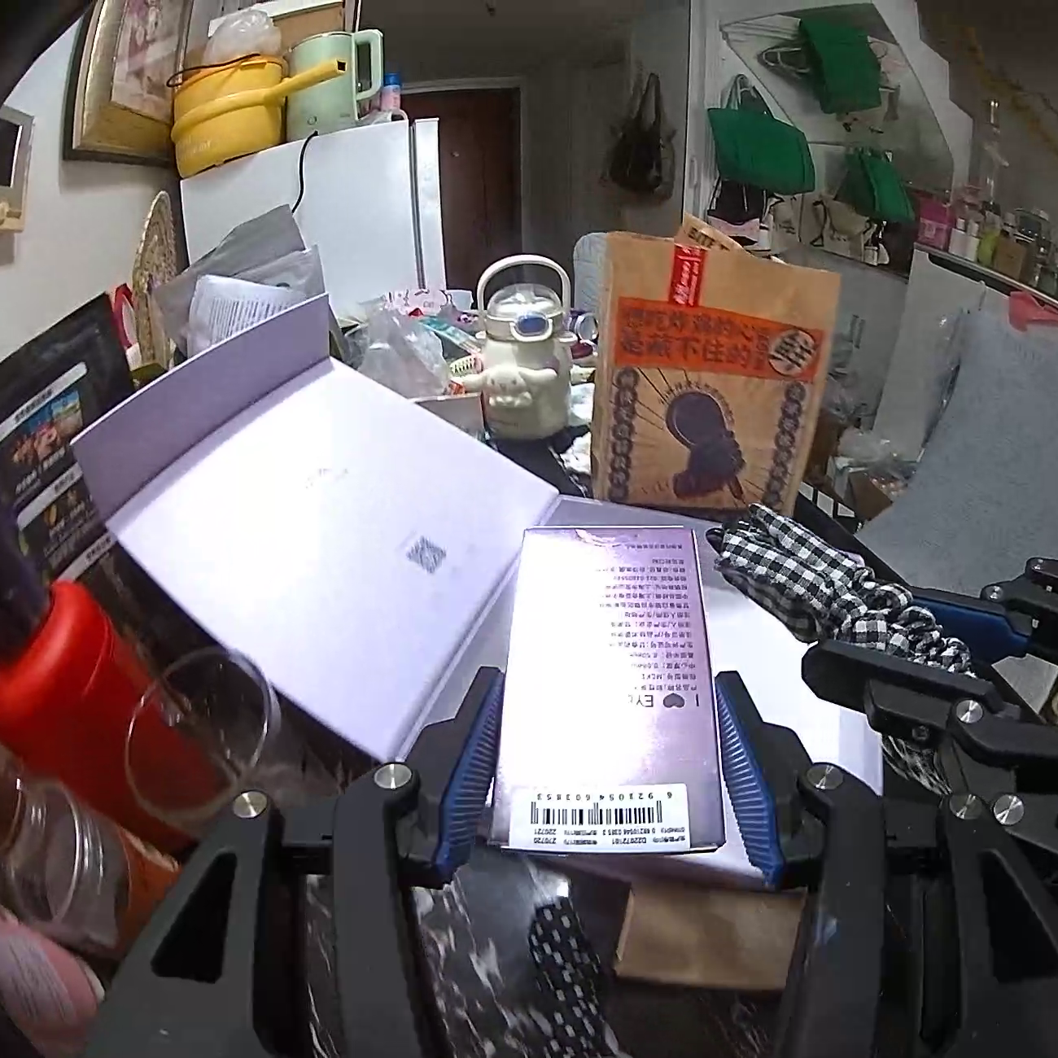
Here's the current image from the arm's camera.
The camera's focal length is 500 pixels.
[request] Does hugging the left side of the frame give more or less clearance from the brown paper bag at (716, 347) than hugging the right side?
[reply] More
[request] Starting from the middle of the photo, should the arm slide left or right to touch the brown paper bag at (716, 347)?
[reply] Right
